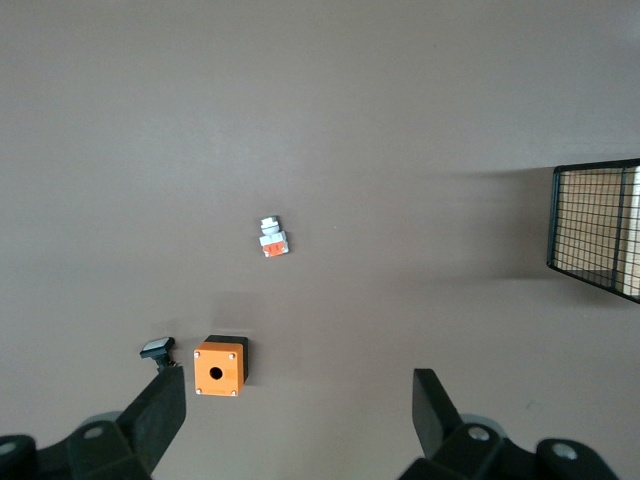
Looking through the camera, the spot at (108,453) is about 0.095 metres away.
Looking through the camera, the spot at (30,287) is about 0.693 metres away.
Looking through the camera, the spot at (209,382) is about 0.626 metres away.
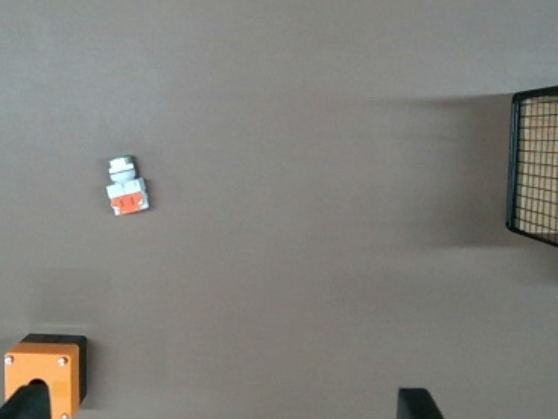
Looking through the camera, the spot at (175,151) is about 0.662 metres away.
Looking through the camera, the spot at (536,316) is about 0.706 metres away.
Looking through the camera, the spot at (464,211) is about 0.687 metres away.
